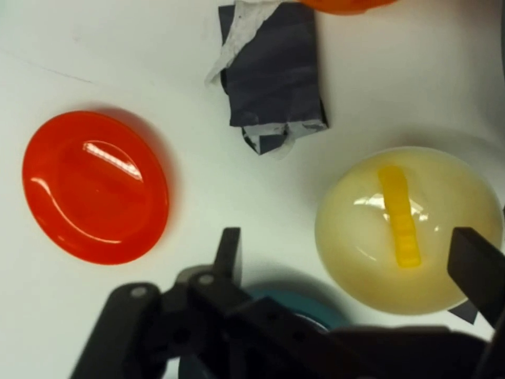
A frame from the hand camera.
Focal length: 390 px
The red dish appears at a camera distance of 0.239 m.
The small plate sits 0.185 m from the camera.
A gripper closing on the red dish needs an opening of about 0.097 m.
